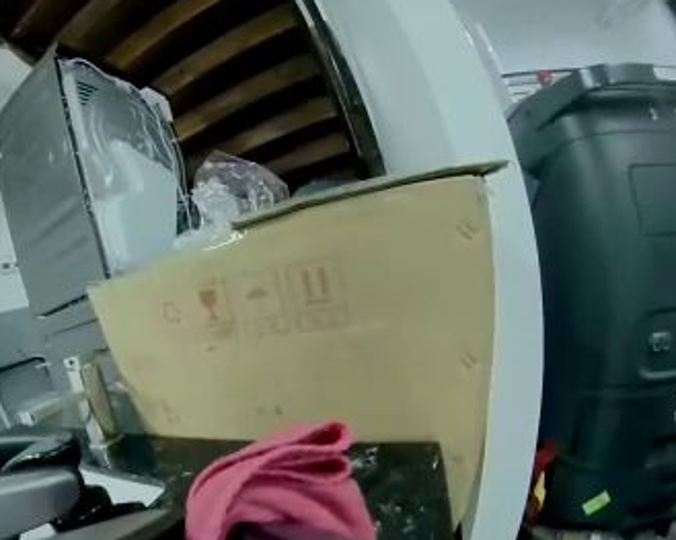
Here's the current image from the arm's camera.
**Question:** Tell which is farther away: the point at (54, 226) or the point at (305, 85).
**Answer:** point at (305, 85)

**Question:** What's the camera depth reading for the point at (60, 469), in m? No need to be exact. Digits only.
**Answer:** 0.09

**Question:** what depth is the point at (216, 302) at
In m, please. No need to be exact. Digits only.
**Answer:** 0.33

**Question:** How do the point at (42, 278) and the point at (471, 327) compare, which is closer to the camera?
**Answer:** point at (471, 327)

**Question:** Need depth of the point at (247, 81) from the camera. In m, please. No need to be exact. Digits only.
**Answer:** 1.69

